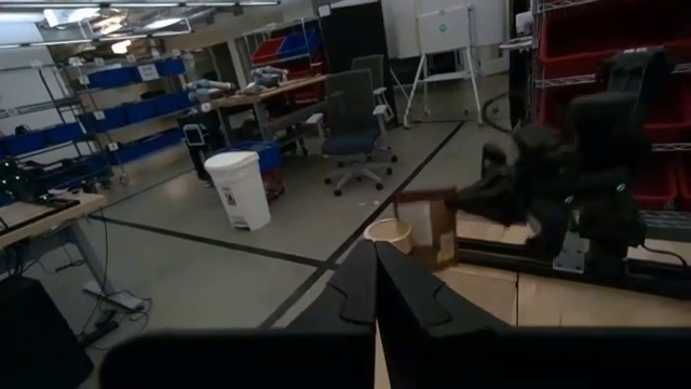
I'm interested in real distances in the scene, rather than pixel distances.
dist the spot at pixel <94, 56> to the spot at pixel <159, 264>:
13.5 ft
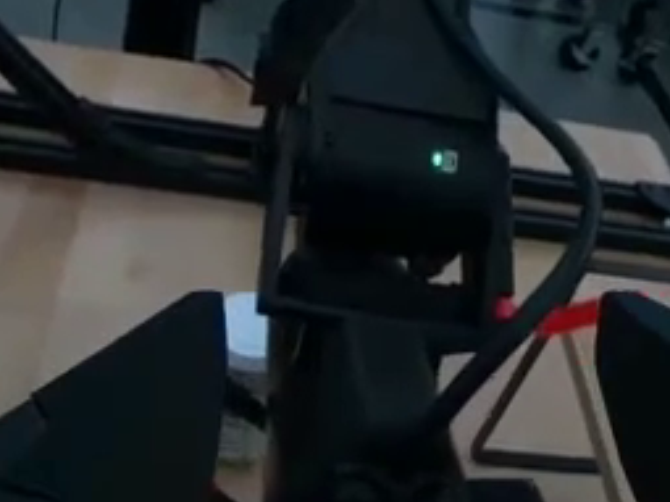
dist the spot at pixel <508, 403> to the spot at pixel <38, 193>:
1.2 ft
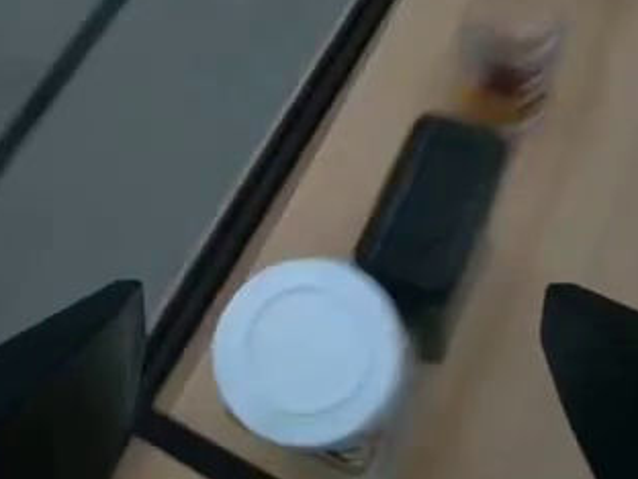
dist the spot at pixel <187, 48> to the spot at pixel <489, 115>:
4.5 ft
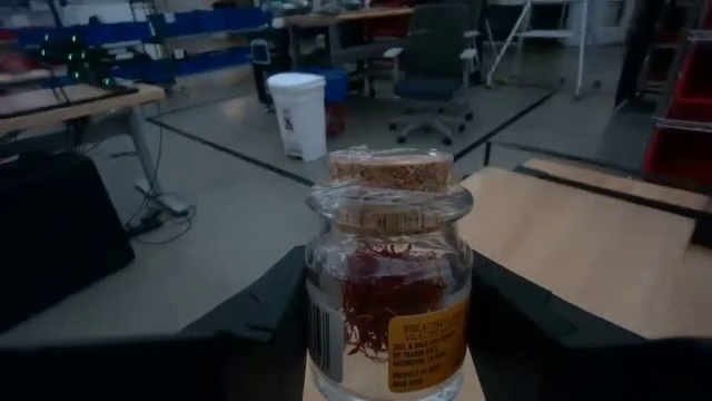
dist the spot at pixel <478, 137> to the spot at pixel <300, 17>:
6.4 ft
